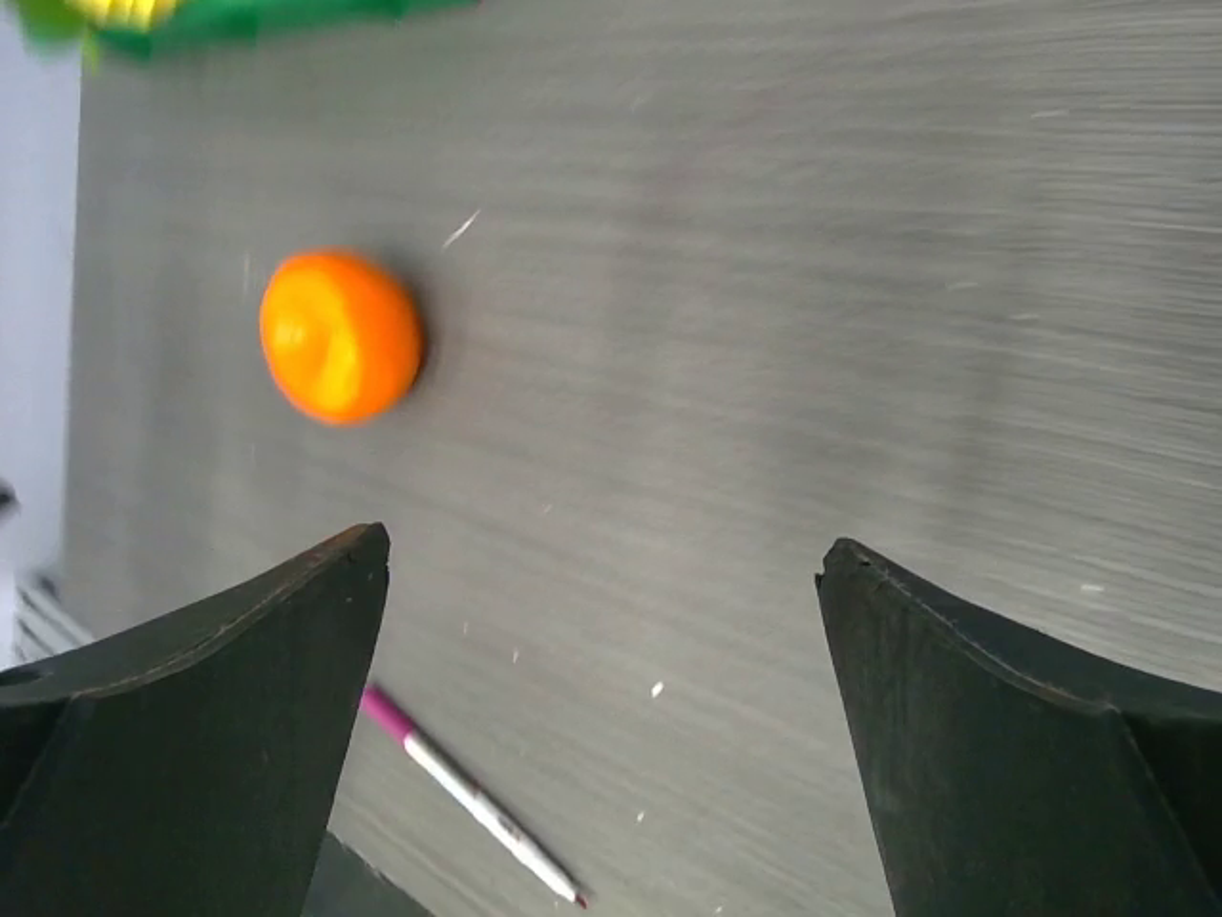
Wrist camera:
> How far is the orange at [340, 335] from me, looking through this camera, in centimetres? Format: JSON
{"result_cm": 35}
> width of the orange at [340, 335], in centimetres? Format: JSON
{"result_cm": 8}
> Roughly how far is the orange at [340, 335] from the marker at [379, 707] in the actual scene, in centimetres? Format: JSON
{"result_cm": 21}
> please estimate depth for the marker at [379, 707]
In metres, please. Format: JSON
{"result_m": 0.42}
